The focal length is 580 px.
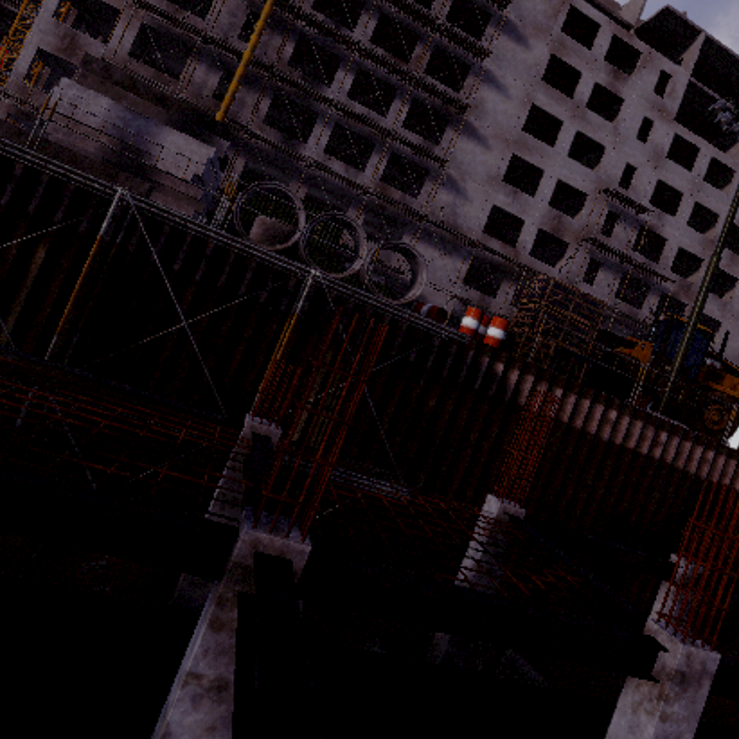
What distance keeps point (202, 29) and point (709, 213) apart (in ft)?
133

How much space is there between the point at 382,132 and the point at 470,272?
15407 mm

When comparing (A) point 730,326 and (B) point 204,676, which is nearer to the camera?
(B) point 204,676

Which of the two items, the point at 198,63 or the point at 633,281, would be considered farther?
the point at 633,281

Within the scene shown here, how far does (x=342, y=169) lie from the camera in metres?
37.5

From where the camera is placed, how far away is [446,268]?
39575 mm

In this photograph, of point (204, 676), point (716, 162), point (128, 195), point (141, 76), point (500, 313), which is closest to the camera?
point (204, 676)

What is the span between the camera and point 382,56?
117 ft

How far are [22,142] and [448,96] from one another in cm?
2891

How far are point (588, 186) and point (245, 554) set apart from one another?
1686 inches

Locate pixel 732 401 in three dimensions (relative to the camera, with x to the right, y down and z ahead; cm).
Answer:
(1344, 117, 1971)

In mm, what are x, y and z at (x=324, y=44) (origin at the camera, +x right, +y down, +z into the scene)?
(-2699, -20914, 36473)

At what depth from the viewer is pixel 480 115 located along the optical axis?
38847 mm

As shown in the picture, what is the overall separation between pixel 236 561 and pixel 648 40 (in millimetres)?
55838

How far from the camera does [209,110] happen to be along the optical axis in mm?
34114

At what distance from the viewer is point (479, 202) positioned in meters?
39.5

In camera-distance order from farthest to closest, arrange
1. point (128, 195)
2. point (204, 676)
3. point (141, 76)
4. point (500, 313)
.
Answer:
point (500, 313)
point (141, 76)
point (128, 195)
point (204, 676)

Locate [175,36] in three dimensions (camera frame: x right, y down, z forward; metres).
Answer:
(-11.25, -19.82, 34.97)

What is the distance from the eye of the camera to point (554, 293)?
1669 centimetres

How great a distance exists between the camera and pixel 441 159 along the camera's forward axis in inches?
1454

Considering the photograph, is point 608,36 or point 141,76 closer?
point 141,76

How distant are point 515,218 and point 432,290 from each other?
9.43 metres

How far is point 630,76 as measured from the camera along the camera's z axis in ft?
139
